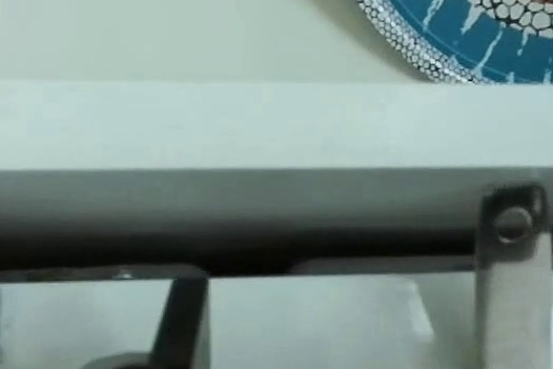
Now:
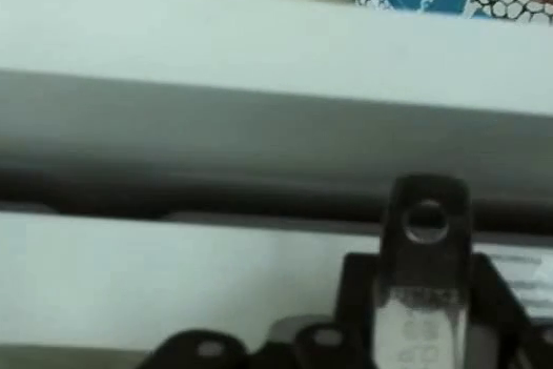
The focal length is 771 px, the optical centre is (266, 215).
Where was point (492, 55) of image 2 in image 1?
out of view
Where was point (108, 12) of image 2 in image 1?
[291, 112]
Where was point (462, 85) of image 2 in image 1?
out of view
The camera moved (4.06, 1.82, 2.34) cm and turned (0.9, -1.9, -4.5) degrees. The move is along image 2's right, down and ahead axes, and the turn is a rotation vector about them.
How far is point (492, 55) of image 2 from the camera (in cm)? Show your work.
In image 1: out of view, so can't triangulate
Depth ≈ 14.6 cm
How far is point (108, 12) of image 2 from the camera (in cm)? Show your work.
In image 1: (291, 112)
Lens distortion: small
Corrected for the turn = (291, 112) rotated by (-0.9, 1.9, 4.5) degrees = (324, 127)
Disparity in x = 324 - 108 = 216 px
Pixels from centre = 324 - 266 = 58 px
Depth = (focal length × move right - pixels from centre × move ahead) / disparity = (771 × 4.06 - 58 × 2.34) / 216 = (3130.26 - 135.72) / 216 = 2994.54 / 216 = 13.9 cm
